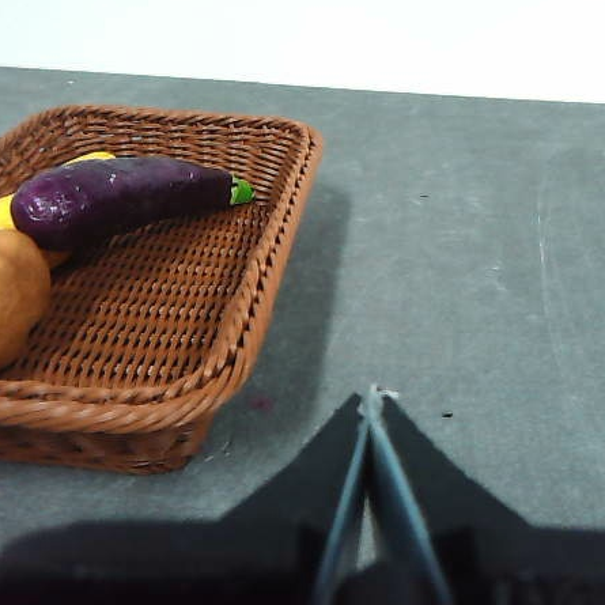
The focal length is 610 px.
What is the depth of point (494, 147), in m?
0.568
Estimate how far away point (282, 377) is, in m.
0.298
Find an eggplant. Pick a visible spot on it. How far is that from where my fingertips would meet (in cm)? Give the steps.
Where the fingertips would meet: pixel (375, 405), depth ≈ 13.4 cm
Eggplant: pixel (76, 204), depth ≈ 28.3 cm
Ahead = object depth - fingertip depth = 28.3 - 13.4 = 14.9 cm
Right of the fingertips ≈ -13.8 cm
Down from the fingertips ≈ -6.4 cm
Distance = √(ahead² + right² + down²) = √(14.9² + (-13.8)² + (-6.4)²) = 21.3 cm
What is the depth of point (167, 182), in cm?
33.2
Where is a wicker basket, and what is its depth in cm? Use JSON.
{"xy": [146, 340], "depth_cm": 28.9}
